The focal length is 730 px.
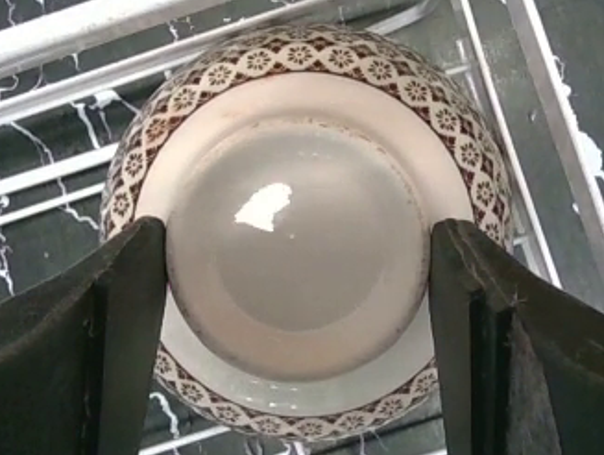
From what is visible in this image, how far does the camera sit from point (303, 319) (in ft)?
0.49

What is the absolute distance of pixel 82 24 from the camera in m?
0.15

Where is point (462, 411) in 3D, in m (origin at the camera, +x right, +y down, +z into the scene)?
(0.025, 0.028, 0.115)

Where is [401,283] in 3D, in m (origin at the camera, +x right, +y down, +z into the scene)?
(0.020, 0.011, 0.149)

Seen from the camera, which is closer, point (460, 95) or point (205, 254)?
point (205, 254)

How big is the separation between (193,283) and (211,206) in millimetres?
16

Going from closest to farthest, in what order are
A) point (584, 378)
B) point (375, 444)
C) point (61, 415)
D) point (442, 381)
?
point (584, 378)
point (61, 415)
point (442, 381)
point (375, 444)

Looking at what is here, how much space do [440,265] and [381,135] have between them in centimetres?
3.4

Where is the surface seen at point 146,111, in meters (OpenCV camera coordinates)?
(-0.035, -0.026, 0.166)

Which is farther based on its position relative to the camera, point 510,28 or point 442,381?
point 510,28

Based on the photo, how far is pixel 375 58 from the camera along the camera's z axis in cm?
16.0

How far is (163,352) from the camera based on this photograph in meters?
0.16

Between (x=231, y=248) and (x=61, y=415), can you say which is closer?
(x=61, y=415)

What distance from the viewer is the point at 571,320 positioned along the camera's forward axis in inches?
3.52

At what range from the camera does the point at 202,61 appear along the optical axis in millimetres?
165

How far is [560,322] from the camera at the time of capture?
89 millimetres

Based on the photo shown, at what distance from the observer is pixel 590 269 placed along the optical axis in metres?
0.25

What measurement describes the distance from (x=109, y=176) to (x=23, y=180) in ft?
0.34

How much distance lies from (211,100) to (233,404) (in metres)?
0.07

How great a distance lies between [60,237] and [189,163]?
0.12 metres

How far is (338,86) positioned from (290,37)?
0.02 metres

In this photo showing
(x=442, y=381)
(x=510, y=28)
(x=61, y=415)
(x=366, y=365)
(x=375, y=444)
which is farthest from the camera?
(x=375, y=444)

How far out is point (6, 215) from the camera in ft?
0.86
